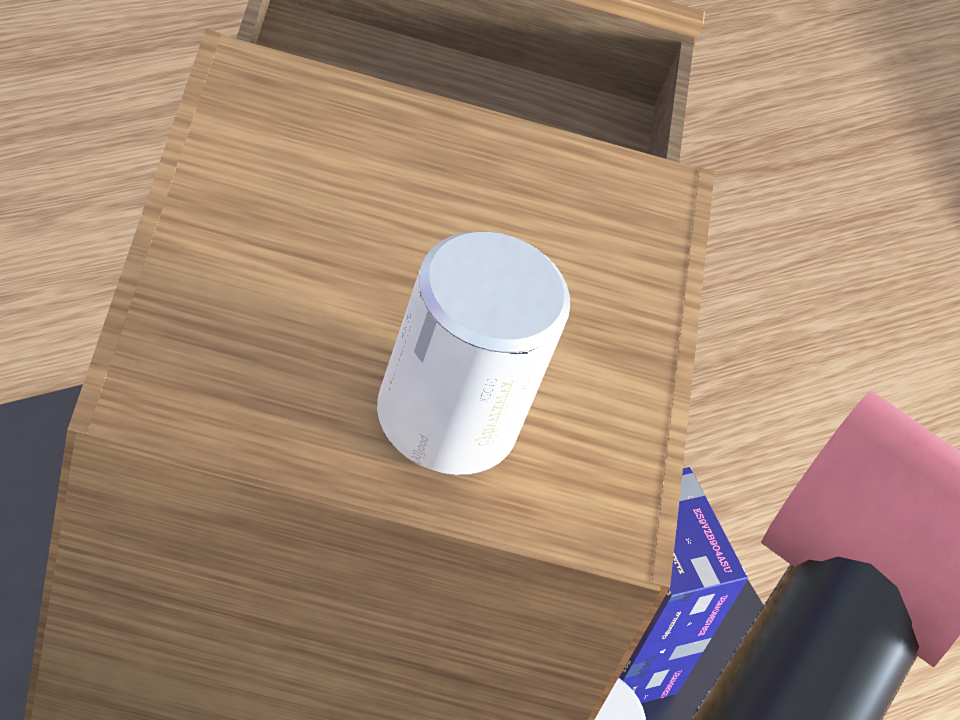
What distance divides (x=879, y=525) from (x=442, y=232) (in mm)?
369

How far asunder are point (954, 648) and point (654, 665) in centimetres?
119.3

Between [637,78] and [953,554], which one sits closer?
[953,554]

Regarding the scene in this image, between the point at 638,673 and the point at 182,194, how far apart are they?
53.5 cm

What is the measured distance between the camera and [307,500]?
1062mm

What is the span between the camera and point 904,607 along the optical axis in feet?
2.981

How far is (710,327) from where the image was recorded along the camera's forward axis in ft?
9.289

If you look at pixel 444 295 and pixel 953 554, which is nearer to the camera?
pixel 953 554

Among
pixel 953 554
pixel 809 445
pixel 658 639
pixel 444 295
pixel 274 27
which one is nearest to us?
pixel 953 554

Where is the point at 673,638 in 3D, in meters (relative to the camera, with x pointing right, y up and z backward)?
(0.132, -0.190, -1.482)

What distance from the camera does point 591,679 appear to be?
45.19 inches

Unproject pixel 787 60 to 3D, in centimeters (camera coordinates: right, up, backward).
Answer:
(45.3, 44.1, -319.4)

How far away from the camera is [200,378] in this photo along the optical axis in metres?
1.091

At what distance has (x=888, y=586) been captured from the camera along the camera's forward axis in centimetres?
90.7

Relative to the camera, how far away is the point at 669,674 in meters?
1.532

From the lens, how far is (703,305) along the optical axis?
9.358ft

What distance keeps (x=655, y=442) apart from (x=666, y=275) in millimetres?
118
